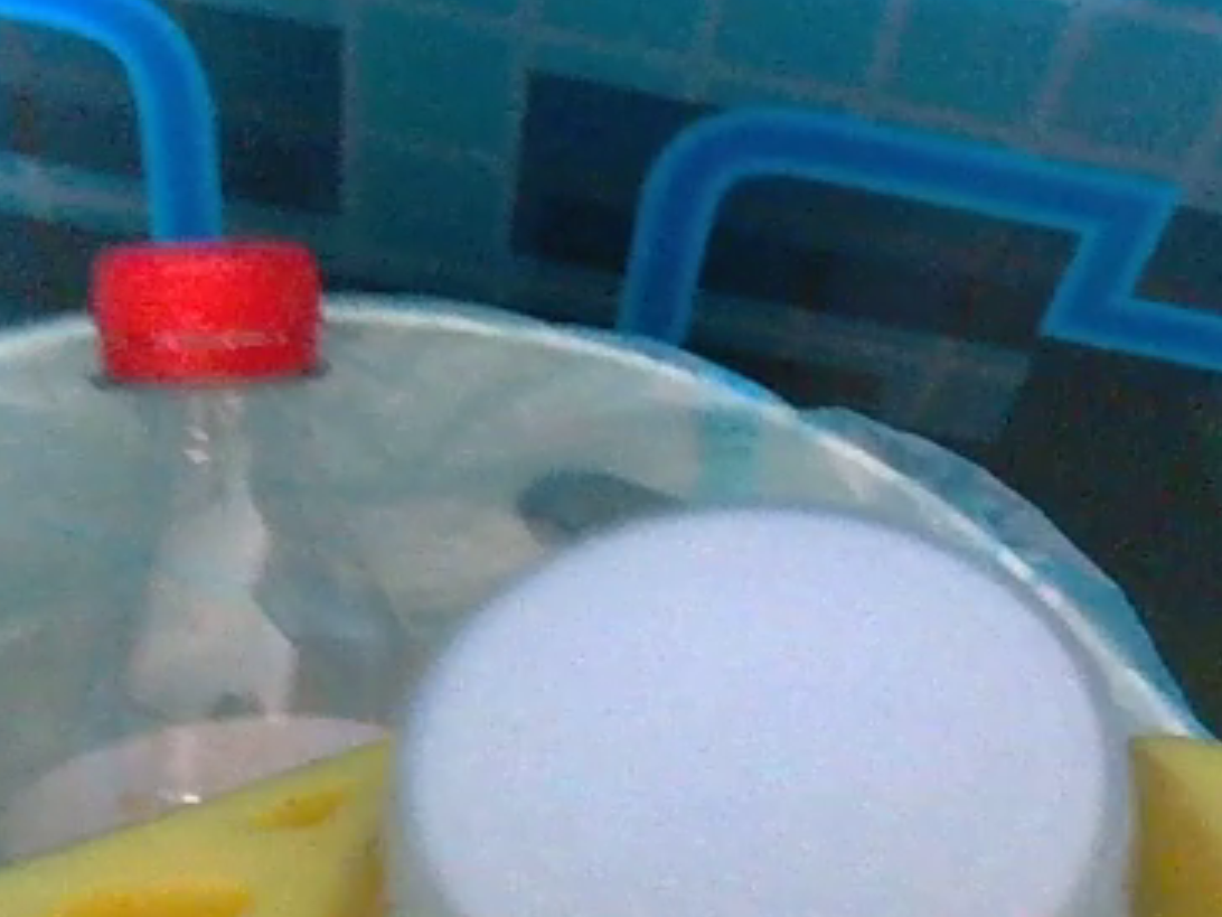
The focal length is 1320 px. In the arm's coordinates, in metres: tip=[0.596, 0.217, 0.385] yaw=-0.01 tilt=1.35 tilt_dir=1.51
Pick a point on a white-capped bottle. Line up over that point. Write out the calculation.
White-capped bottle: at (753, 774)
Spot straight below the gripper: (783, 804)
Error right in the picture: about -0.007 m
Error up in the picture: about -0.012 m (measured in the arm's xy plane; from this camera angle, the point appears above the landing spot)
Picture right, in the arm's axes = (cos(yaw), sin(yaw)) = (cos(-0.01), sin(-0.01)) = (1.000, -0.010)
Picture up, in the arm's axes = (-sin(yaw), cos(yaw)) = (0.010, 1.000)
Move = error right * picture right + error up * picture up = -0.007 * (1.000, -0.010) + (-0.012) * (0.010, 1.000) = (-0.007, -0.012) m
Goal = tip + move = (0.596, 0.217) + (-0.007, -0.012) = (0.589, 0.205) m
Distance to move = sqrt((-0.007)^2 + (-0.012)^2) = 0.014 m
Lined up before the move (within 0.02 m)? 0.014 < 0.02, so yes
